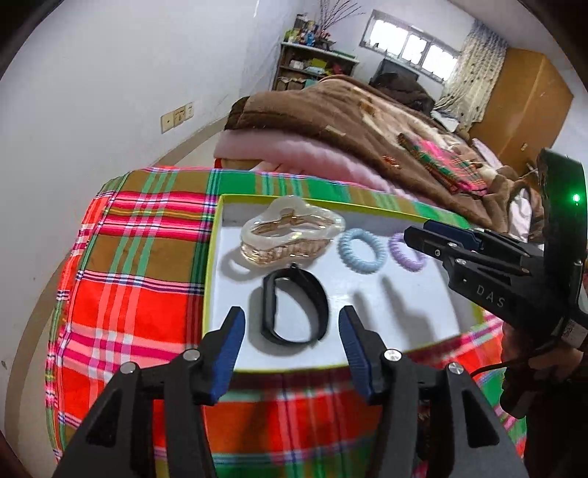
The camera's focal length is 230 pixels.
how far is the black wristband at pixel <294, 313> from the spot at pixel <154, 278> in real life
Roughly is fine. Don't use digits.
twelve centimetres
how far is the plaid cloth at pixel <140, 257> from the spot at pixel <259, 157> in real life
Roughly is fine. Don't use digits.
thirty-two centimetres
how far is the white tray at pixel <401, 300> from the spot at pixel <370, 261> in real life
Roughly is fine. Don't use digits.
five centimetres
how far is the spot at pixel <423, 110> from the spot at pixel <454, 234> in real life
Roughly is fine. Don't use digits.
two hundred thirty-five centimetres
